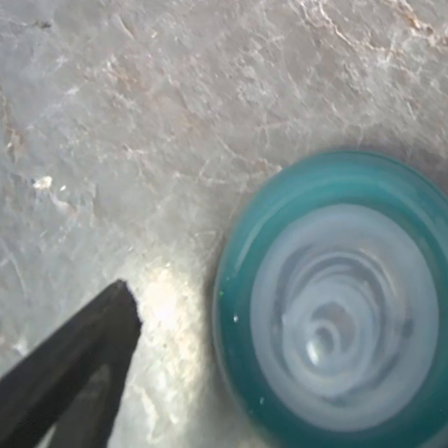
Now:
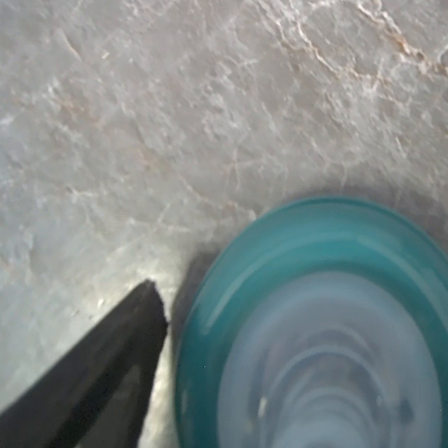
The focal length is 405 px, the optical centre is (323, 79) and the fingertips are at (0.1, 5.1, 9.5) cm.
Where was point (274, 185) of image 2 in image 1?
[299, 144]
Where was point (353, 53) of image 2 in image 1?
[369, 29]
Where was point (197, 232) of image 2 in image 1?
[232, 184]
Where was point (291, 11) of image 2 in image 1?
out of view
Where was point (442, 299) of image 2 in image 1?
out of view
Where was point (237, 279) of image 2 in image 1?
[266, 212]
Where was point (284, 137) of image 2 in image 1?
[307, 102]
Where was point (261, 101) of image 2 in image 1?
[287, 72]
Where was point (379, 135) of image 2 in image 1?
[391, 100]
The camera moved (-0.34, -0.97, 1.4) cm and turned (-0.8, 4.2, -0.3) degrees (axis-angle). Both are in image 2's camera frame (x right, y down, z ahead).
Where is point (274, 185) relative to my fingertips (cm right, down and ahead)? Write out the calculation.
Same point in image 1: (299, 144)
Lens distortion: small
Corrected for the turn = (299, 144) rotated by (0.8, -4.2, 0.3) degrees = (269, 138)
Disparity in y = 138 - 185 = -47 px
Pixels from centre = 138 - 79 = 59 px
Depth = (focal length · move down - pixels from centre · move ahead) / disparity = (405 · (-0.97) - 59 · 1.4) / (-47) = (-392.85 - 82.6) / (-47) = -475.45 / (-47) = 10.1 cm
Right of the camera = (x - centre x) · depth / focal length = (274 - 323) · 10.1 / 405 = -1.2 cm
Down from the camera = (y - centre y) · depth / focal length = (185 - 79) · 10.1 / 405 = 2.6 cm
Offset = (right, down, depth) - fingertips = (-1.2, 2.6, 10.1) - (0.1, 5.1, 9.5) = (-1.3, -2.5, 0.6) cm
Would closing now pinch that exact spot? no
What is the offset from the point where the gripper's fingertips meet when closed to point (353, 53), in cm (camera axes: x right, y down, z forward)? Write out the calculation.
Same point in image 1: (369, 29)
Lens distortion: small
Corrected for the turn = (369, 29) rotated by (0.8, -4.2, 0.3) degrees = (339, 24)
Disparity in y = 24 - 53 = -29 px
Pixels from centre = 24 - 79 = -55 px
Depth = (focal length · move down - pixels from centre · move ahead) / disparity = (405 · (-0.97) - (-55) · 1.4) / (-29) = (-392.85 - (-77)) / (-29) = -315.85 / (-29) = 10.9 cm
Right of the camera = (x - centre x) · depth / focal length = (353 - 323) · 10.9 / 405 = 0.8 cm
Down from the camera = (y - centre y) · depth / focal length = (53 - 79) · 10.9 / 405 = -0.7 cm
Offset = (right, down, depth) - fingertips = (0.8, -0.7, 10.9) - (0.1, 5.1, 9.5) = (0.7, -5.8, 1.4) cm
Would closing now pinch that exact spot? no
